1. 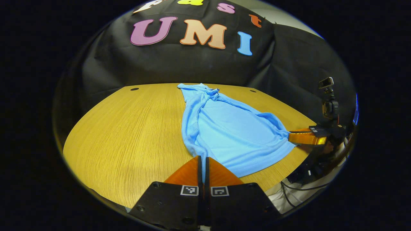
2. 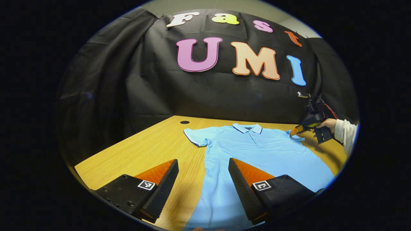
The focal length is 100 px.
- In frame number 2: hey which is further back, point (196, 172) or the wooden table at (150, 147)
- the wooden table at (150, 147)
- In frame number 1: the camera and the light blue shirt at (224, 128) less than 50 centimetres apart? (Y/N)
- Y
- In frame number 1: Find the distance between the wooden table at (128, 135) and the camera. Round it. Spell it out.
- eighteen centimetres
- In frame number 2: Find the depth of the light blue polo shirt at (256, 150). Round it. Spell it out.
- twenty-nine centimetres
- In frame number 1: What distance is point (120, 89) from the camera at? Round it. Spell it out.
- forty-nine centimetres
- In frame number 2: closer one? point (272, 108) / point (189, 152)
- point (189, 152)
